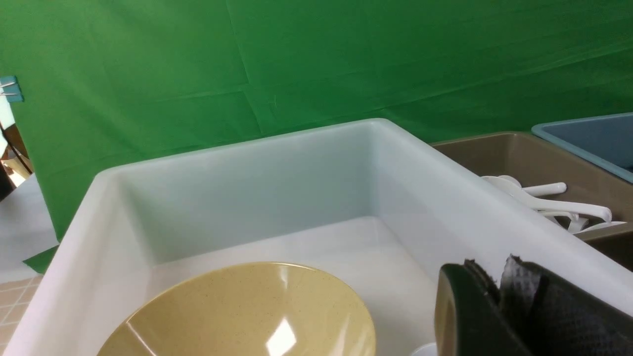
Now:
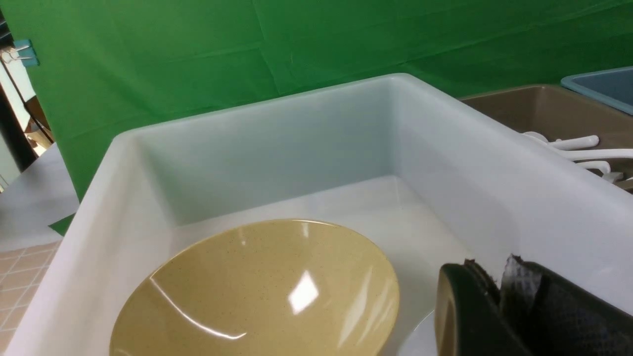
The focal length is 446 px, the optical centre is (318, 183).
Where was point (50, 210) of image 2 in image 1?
[25, 244]
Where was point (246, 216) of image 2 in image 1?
[225, 254]
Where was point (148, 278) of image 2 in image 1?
[125, 322]
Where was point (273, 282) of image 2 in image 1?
[251, 326]
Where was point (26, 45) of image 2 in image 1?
[12, 82]
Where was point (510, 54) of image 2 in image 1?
[483, 102]
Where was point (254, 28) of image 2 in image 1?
[239, 72]
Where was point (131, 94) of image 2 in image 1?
[115, 132]
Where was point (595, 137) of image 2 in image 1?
[563, 184]
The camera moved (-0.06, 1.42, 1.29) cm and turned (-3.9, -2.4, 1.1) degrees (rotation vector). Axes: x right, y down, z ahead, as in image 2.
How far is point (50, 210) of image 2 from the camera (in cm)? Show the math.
In image 1: (25, 244)
Lens distortion: small
Corrected for the turn = (25, 244) rotated by (3.9, 2.4, -1.1) degrees = (54, 217)
Disparity in y = 217 − 210 = 7 px, too small to triangulate
Estimated depth ≈ 77.7 cm
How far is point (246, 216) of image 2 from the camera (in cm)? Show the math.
In image 1: (225, 254)
Lens distortion: small
Corrected for the turn = (225, 254) rotated by (3.9, 2.4, -1.1) degrees = (246, 224)
Disparity in y = 224 − 216 = 8 px, too small to triangulate
Estimated depth ≈ 63.7 cm
